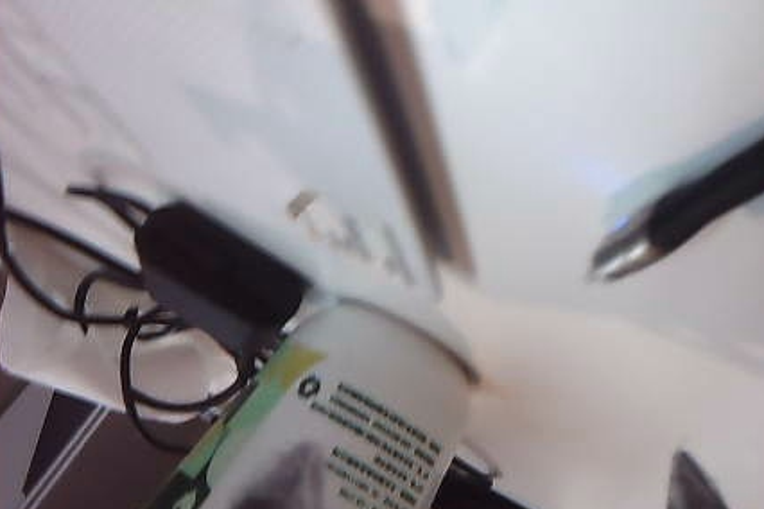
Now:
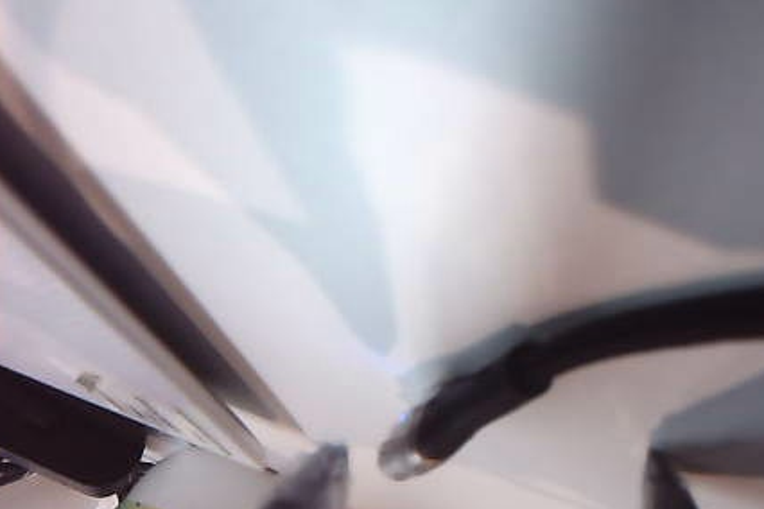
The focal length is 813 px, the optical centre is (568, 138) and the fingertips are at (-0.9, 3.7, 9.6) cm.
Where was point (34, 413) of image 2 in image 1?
[208, 255]
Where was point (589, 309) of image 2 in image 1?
out of view
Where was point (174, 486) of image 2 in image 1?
[331, 332]
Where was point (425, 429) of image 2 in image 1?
[656, 221]
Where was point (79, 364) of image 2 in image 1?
[304, 180]
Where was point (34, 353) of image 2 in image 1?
[263, 171]
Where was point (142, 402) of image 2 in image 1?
[348, 224]
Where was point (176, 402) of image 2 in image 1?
[389, 218]
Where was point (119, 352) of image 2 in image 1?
[361, 153]
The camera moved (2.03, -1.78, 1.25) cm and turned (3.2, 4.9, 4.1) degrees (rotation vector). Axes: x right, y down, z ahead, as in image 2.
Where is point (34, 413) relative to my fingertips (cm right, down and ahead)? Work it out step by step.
Match in image 1: (208, 255)
Lens distortion: small
Corrected for the turn = (208, 255) rotated by (-3.2, -4.9, -4.1) degrees = (129, 337)
Disparity in x = 129 - 34 = 95 px
Pixels from centre = 129 - 568 = -439 px
Depth = (focal length × move right - pixels from centre × move ahead) / disparity = (813 × 2.03 - (-439) × 1.25) / 95 = (1650.39 - (-548.75)) / 95 = 2199.14 / 95 = 23.1 cm
Right of the camera = (x - centre x) × depth / focal length = (34 - 568) × 23.1 / 813 = -15.2 cm
Down from the camera = (y - centre y) × depth / focal length = (413 - 138) × 23.1 / 813 = 7.8 cm
Offset = (right, down, depth) - fingertips = (-15.2, 7.8, 23.1) - (-0.9, 3.7, 9.6) = (-14.3, 4.1, 13.5) cm
Between the fingers? no
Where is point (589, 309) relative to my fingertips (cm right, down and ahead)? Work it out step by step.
Match in image 1: out of view, so can't triangulate
Depth ≈ 7.6 cm
Right of the camera = (x - centre x) × depth / focal length = (589 - 568) × 7.6 / 813 = 0.2 cm
Down from the camera = (y - centre y) × depth / focal length = (309 - 138) × 7.6 / 813 = 1.6 cm
Offset = (right, down, depth) - fingertips = (0.2, 1.6, 7.6) - (-0.9, 3.7, 9.6) = (1.1, -2.1, -2.0) cm
Between the fingers? no
